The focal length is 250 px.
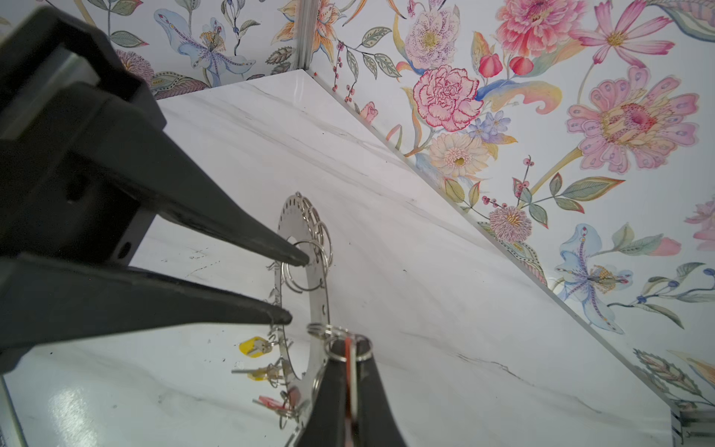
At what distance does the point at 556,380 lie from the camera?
17.34 inches

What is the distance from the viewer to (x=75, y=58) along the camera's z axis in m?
0.078

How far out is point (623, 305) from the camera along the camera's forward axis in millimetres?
511

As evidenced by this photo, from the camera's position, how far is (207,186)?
0.282 ft

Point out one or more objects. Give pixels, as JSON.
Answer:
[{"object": "keyring", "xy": [317, 298]}]

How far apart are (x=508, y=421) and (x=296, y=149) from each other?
1.954 ft

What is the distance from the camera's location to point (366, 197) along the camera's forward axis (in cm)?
55.0

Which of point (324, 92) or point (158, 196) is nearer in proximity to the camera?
point (158, 196)

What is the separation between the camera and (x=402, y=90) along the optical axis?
632 millimetres

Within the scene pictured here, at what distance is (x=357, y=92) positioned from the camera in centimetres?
72.4

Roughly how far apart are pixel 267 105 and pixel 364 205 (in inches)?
13.55

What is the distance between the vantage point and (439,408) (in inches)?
14.37

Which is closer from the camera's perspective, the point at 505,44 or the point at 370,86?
the point at 505,44

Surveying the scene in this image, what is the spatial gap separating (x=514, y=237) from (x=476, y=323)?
0.255 meters

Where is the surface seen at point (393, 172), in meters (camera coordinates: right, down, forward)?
(0.112, -0.091, 0.621)

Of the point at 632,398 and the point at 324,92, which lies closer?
the point at 632,398

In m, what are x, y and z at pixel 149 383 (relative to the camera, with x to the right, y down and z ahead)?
(-0.233, 0.189, 0.293)

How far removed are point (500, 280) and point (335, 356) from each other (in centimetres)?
56.4
